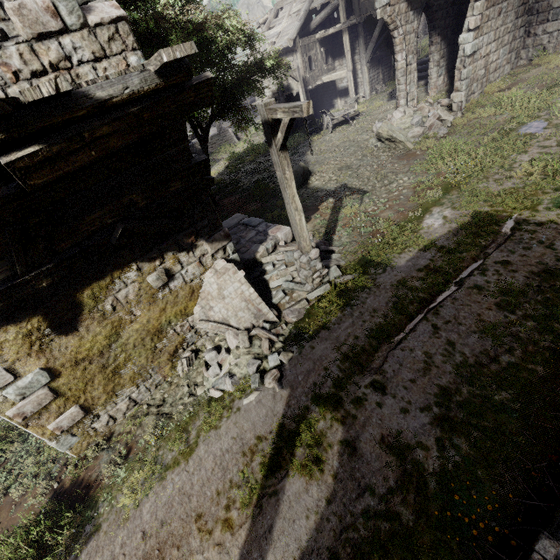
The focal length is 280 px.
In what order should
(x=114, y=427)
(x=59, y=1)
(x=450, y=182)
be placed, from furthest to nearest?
(x=450, y=182), (x=114, y=427), (x=59, y=1)

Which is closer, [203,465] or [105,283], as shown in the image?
[203,465]

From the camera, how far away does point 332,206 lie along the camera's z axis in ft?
36.4

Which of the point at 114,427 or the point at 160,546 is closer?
the point at 160,546

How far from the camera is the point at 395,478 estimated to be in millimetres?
4281

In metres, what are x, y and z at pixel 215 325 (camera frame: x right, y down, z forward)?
(-1.71, 1.20, 7.44)

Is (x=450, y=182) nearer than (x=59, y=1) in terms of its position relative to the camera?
No

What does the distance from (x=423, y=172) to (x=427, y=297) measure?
6.41m

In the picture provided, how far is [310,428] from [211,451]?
2.04m

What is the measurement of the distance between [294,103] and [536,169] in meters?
7.94

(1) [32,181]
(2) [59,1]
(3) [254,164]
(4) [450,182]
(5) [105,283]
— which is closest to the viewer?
(1) [32,181]

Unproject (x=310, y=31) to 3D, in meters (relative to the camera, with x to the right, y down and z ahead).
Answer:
(2.29, -18.88, 21.23)

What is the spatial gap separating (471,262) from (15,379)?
10152 millimetres

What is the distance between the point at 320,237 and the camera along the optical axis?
9.98m

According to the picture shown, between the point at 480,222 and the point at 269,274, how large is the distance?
232 inches

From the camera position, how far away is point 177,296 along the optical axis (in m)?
7.09

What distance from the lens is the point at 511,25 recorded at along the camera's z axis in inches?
505

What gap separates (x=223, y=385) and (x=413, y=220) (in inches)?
288

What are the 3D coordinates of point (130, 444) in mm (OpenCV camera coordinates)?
(-3507, 3877, 6582)

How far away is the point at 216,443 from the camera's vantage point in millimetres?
5652

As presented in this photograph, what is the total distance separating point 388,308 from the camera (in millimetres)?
6652

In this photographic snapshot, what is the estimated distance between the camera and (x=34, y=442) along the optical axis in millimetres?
7609

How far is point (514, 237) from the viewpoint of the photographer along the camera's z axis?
681cm
